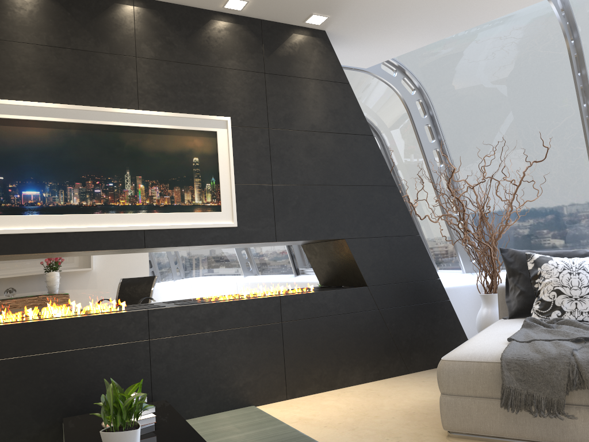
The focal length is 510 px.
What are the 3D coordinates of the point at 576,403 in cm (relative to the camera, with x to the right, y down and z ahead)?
(134, 87, 243)

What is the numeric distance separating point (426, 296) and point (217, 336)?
1924 millimetres

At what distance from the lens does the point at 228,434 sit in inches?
119

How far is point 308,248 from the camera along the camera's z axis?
438 centimetres

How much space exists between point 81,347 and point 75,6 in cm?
219

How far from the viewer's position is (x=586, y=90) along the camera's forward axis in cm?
488

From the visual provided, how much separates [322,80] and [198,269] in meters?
1.83

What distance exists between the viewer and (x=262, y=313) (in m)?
3.71

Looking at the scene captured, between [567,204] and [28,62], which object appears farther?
[567,204]

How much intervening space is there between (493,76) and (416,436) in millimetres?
4009

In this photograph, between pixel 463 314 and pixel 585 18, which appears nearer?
pixel 585 18

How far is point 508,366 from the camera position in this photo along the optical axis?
99.6 inches

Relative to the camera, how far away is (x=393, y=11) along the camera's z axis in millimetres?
4009

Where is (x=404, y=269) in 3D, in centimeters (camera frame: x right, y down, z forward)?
(94, 42, 438)

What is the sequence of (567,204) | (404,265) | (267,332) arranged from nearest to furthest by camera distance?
(267,332)
(404,265)
(567,204)

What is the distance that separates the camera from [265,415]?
3356 mm

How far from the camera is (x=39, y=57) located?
319cm

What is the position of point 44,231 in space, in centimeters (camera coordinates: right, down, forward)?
(-151, 6, 308)

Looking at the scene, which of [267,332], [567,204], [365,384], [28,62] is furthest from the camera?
[567,204]

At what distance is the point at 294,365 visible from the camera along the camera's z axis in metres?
3.79

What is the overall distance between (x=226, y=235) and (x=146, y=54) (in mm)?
1363

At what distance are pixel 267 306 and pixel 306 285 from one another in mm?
491
